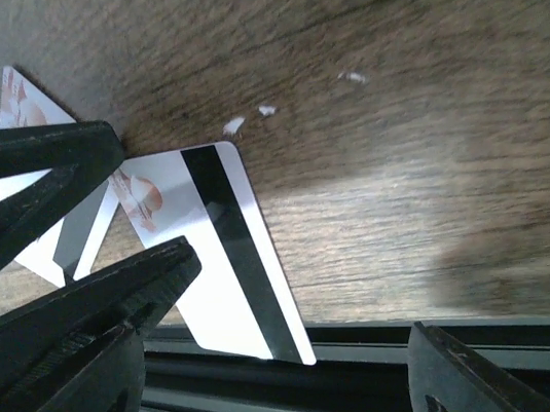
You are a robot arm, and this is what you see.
If you stretched a string from pixel <373, 383> straight to pixel <381, 98>, how long would it be in mm? Tell me briefly.

Just about 103 mm.

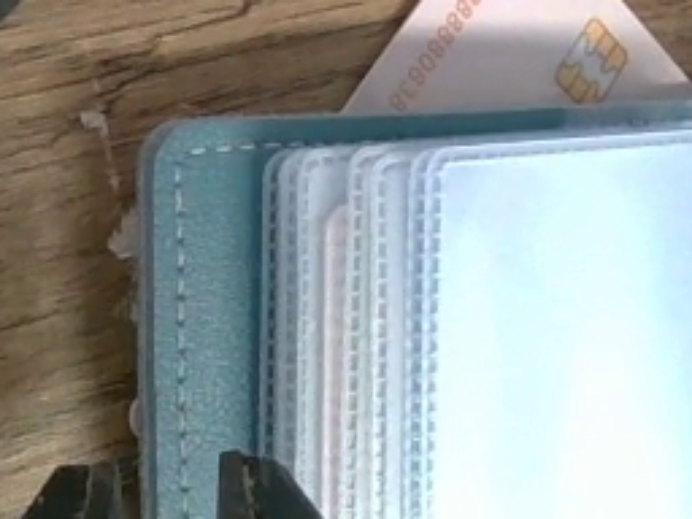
If you stretched a string from pixel <39, 409> straight to pixel <190, 501>, how long would it be in mm? Tell me briefly.

Just about 19 mm.

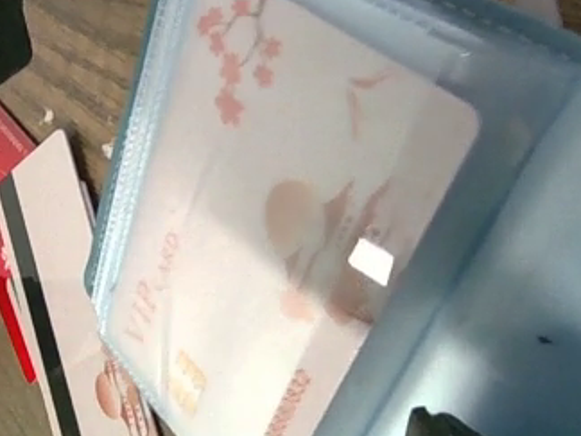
If you stretched a string from pixel <225, 192> straight to pixel <104, 408>, how long would it be in mm? Tell me briefly.

Just about 99 mm.

